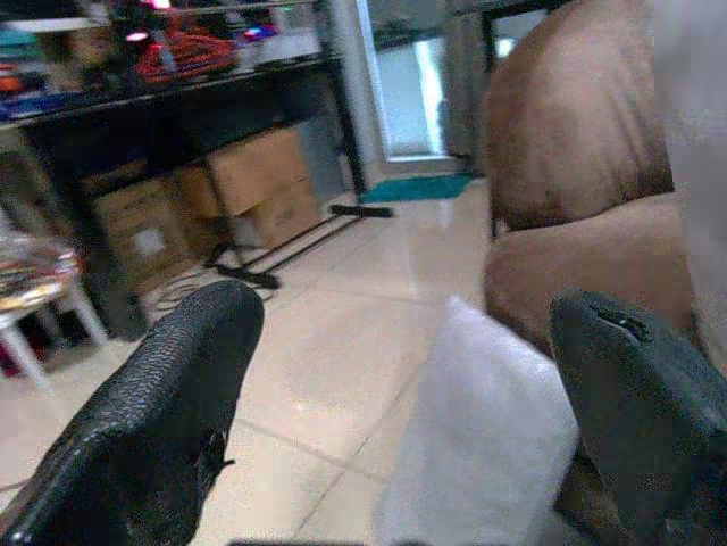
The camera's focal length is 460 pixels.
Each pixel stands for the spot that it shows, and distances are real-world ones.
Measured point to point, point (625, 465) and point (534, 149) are 25.4 inches apart.
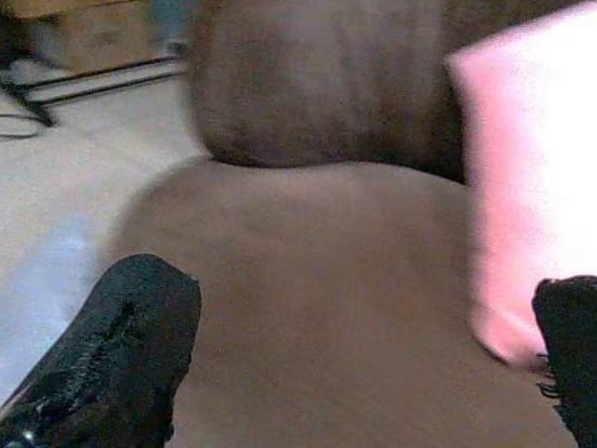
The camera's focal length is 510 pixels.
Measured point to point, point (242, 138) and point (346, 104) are 5.5 inches apart.
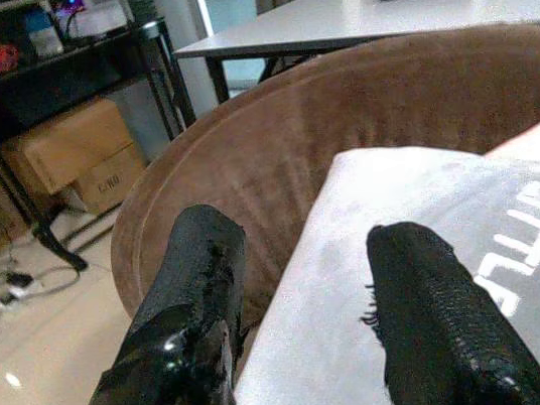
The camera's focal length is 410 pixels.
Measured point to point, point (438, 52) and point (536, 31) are 4.2 inches apart.
